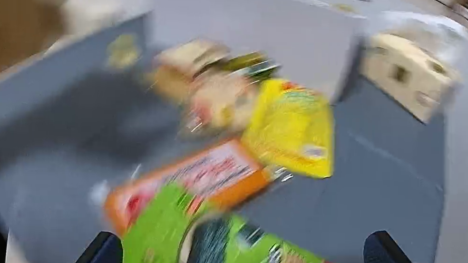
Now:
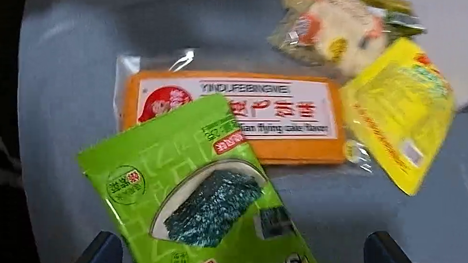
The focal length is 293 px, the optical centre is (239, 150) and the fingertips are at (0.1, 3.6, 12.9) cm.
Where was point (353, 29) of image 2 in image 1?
[229, 95]
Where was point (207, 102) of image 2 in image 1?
[167, 189]
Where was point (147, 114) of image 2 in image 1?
[134, 214]
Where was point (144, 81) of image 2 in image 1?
[120, 196]
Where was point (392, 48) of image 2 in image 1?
[262, 91]
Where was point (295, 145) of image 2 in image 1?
[235, 187]
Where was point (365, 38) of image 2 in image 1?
[241, 96]
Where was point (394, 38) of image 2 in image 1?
[260, 83]
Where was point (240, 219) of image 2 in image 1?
[229, 243]
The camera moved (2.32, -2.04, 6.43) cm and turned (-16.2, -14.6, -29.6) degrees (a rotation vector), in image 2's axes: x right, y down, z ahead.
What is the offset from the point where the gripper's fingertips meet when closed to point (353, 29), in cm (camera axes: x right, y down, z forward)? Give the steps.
Same point in image 1: (229, 95)
Lens distortion: too large to triangulate
Estimated depth ≈ 19.1 cm
Right of the camera ≈ 8.3 cm
Down from the camera ≈ -8.9 cm
From the fingertips = (right, down, depth) - fingertips = (8.3, -8.9, 19.1) - (0.1, 3.6, 12.9) = (8.2, -12.5, 6.2) cm
Between the fingers? no
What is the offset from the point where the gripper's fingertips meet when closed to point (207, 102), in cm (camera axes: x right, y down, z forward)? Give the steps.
Same point in image 1: (167, 189)
Lens distortion: small
Without the rotation = (167, 189) rotated by (16.2, 14.6, 29.6) degrees = (251, 88)
Parallax in x = 251 - 207 = 44 px
Pixels from centre = 251 - 239 = 12 px
Depth = (focal length × move right - pixels from centre × move ahead) / parallax = (293 × 2.32 - 12 × 6.43) / 44 = (679.76 - 77.16) / 44 = 602.6 / 44 = 13.7 cm
Right of the camera = (x - centre x) × depth / focal length = (207 - 239) × 13.7 / 293 = -1.5 cm
Down from the camera = (y - centre y) × depth / focal length = (102 - 150) × 13.7 / 293 = -2.2 cm
From the fingertips = (right, down, depth) - fingertips = (-1.5, -2.2, 13.7) - (0.1, 3.6, 12.9) = (-1.6, -5.8, 0.8) cm
Between the fingers? no
